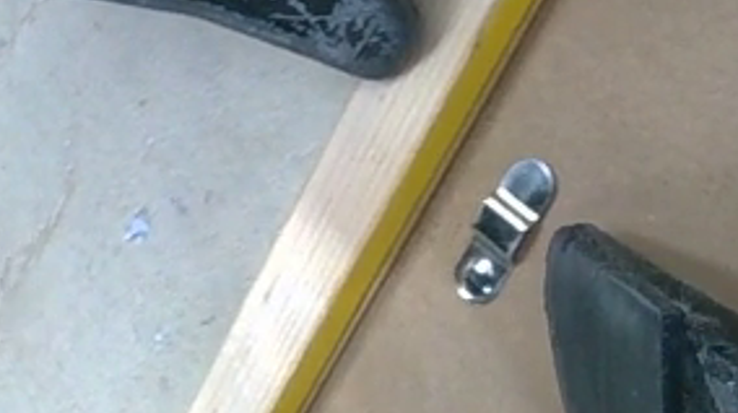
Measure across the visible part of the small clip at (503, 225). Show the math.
True size ≈ 2.4 cm
Opposite edges: (460, 298), (542, 162)
Apparent size = √((542 − 460)² + (298 − 162)²) = 159 px
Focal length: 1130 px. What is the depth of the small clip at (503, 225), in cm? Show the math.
Depth = focal length × true size / apparent size = 1130 × 2.4 / 159 = 17.1 cm
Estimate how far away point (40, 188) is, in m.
0.253
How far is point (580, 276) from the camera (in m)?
0.135
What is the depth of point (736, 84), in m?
0.137
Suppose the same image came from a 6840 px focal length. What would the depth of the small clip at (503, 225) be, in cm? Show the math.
Depth = focal length × true size / apparent size = 6840 × 2.4 / 159 = 103.2 cm
